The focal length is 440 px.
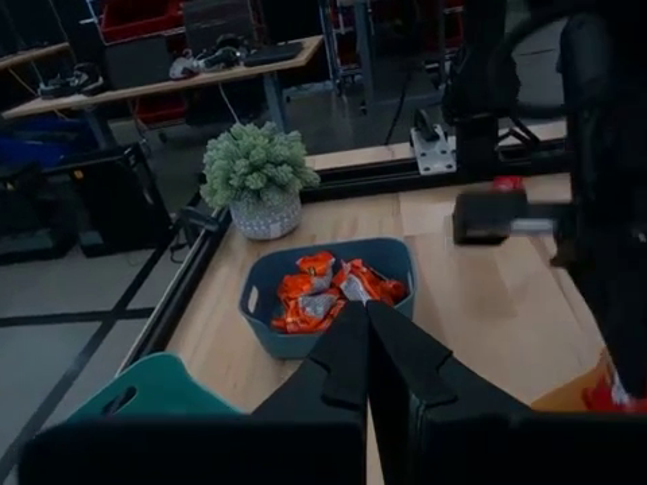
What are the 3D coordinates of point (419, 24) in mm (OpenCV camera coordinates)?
(721, -1631, 3274)

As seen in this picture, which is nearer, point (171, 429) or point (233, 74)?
point (171, 429)

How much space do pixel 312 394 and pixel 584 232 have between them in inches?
8.06

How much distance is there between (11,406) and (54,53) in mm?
2910

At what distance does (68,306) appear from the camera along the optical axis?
206.9cm

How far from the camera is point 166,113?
3.452 metres

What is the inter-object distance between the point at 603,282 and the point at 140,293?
210.7 cm

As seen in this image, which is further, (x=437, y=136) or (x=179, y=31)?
(x=179, y=31)

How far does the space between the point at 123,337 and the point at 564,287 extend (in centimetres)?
177.5

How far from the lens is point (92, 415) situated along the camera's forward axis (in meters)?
0.324

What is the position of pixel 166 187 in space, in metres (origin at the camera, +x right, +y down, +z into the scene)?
(-1.028, -0.357, 2.842)

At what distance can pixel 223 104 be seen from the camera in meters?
2.732

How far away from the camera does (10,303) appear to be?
2.177 m

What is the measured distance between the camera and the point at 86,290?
2155 mm

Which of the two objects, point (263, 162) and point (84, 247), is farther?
point (84, 247)

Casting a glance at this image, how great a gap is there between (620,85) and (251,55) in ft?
7.840

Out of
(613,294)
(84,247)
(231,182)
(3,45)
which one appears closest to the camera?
(613,294)

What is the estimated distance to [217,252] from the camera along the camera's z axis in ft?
1.906

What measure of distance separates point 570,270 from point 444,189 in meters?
0.379

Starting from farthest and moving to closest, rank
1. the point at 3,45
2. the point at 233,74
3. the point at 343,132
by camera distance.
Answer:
the point at 3,45, the point at 343,132, the point at 233,74

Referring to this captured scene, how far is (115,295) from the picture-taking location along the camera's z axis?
2.073m

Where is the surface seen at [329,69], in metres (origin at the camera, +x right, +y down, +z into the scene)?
(0.048, -1.411, 3.562)

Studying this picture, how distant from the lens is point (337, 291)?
0.406 metres
